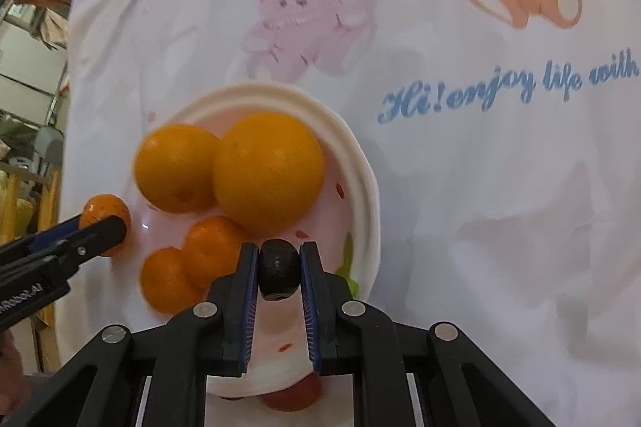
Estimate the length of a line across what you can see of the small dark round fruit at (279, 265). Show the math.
Actual span ≈ 2.5 cm
Endpoints: (279, 238), (279, 300)
Span in the image = 300 − 238 = 62 px
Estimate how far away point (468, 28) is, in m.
0.137
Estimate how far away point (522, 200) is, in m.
0.107
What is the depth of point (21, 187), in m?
1.540
